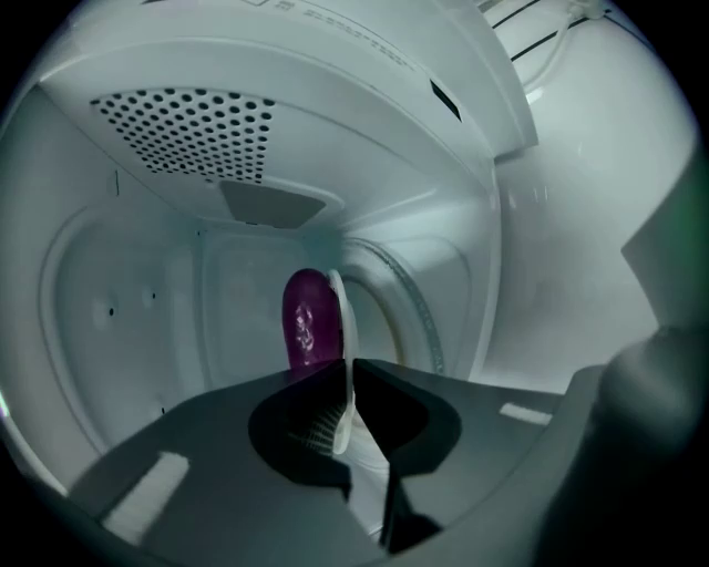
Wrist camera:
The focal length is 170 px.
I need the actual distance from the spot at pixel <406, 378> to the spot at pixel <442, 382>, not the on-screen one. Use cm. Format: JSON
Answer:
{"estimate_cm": 1.7}
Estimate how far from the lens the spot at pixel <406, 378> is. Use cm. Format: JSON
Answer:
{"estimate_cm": 7.0}
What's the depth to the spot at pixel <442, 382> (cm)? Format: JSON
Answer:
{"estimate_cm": 6.1}
